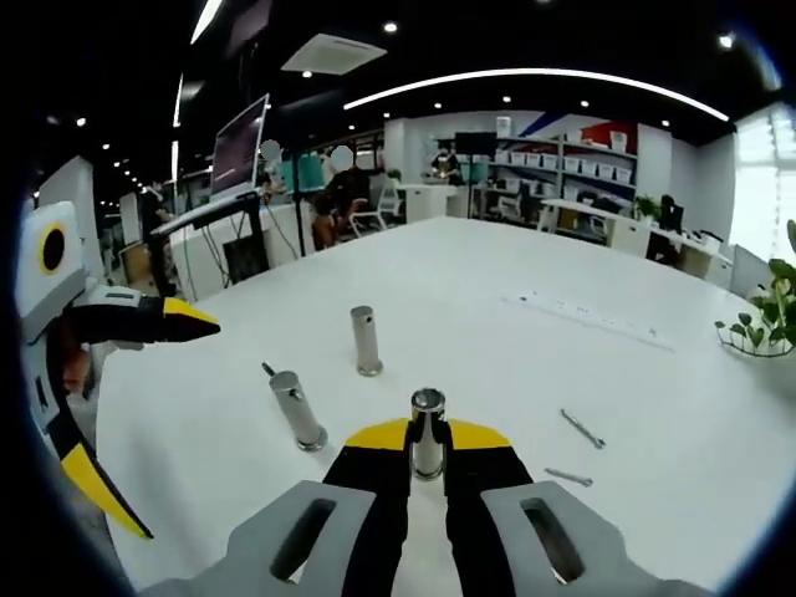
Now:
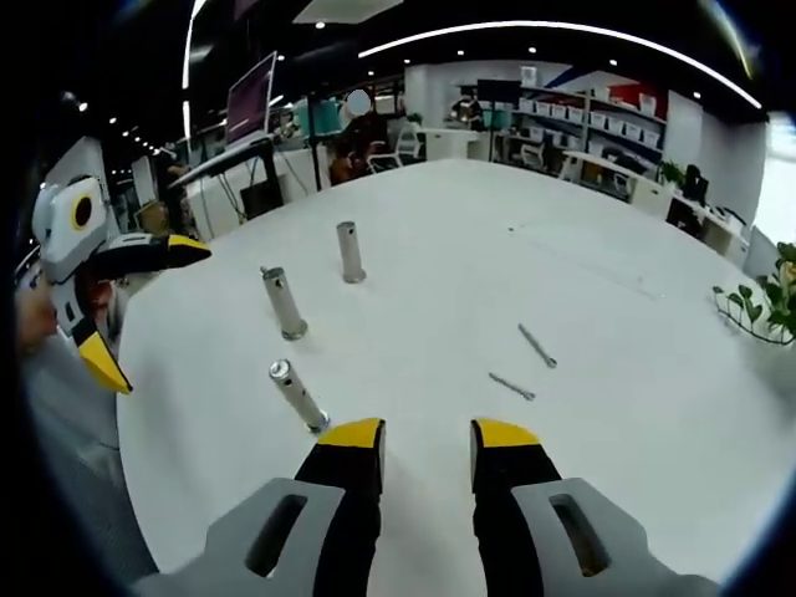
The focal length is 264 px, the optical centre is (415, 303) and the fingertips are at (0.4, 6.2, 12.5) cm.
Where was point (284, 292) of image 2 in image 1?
[301, 405]
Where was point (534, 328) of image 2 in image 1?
[574, 411]
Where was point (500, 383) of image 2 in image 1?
[557, 476]
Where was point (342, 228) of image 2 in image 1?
[357, 314]
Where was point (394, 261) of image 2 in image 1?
[411, 347]
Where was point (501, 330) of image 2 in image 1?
[542, 417]
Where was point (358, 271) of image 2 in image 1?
[375, 363]
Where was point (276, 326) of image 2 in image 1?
[289, 432]
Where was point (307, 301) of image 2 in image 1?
[321, 400]
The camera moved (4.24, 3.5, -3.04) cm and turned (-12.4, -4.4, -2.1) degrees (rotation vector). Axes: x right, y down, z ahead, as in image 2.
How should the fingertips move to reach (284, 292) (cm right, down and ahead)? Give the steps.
In image 1: (301, 405)
Lens distortion: too large to triangulate
Depth ≈ 19.0 cm
Right of the camera ≈ -10.3 cm
Down from the camera ≈ -0.8 cm
Offset = (right, down, depth) - fingertips = (-10.3, -0.8, 19.0) - (0.4, 6.2, 12.5) = (-10.7, -7.0, 6.5) cm
Would closing now pinch that exact spot? no
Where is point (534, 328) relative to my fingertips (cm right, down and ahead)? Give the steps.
In image 1: (574, 411)
Lens distortion: too large to triangulate
Depth ≈ 22.0 cm
Right of the camera ≈ 10.7 cm
Down from the camera ≈ 2.3 cm
Offset = (right, down, depth) - fingertips = (10.7, 2.3, 22.0) - (0.4, 6.2, 12.5) = (10.3, -3.9, 9.5) cm
Would closing now pinch that exact spot? no
